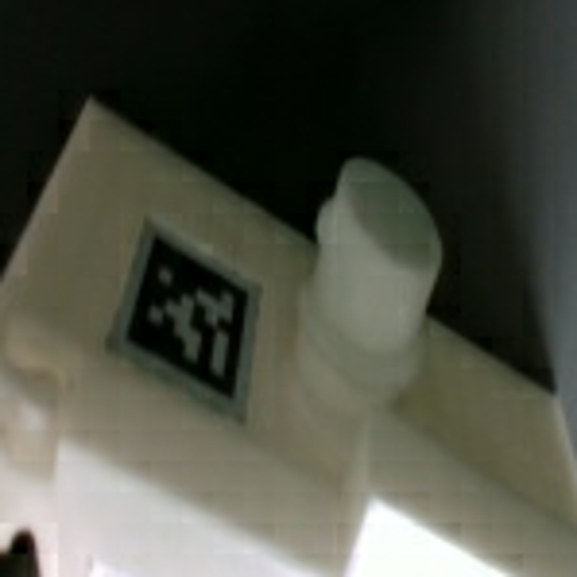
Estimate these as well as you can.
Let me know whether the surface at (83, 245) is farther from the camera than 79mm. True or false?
True

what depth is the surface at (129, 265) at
119mm, roughly.

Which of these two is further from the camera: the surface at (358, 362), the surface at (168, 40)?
That would be the surface at (168, 40).

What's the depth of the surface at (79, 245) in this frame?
Around 116mm.

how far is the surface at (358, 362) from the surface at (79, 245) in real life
I get 53mm.

